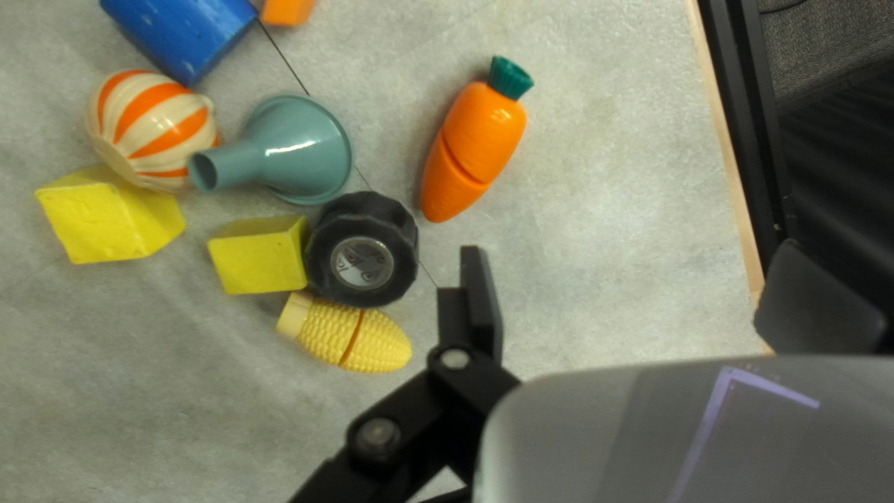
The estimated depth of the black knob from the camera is 24.7 centimeters.
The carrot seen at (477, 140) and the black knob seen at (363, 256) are 8.0 centimeters apart.
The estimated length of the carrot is 8.1 centimeters.
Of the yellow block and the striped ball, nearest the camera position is the striped ball.
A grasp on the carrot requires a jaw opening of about 3.3 centimeters.
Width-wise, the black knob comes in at 5.3 centimeters.
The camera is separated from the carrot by 21.4 centimeters.
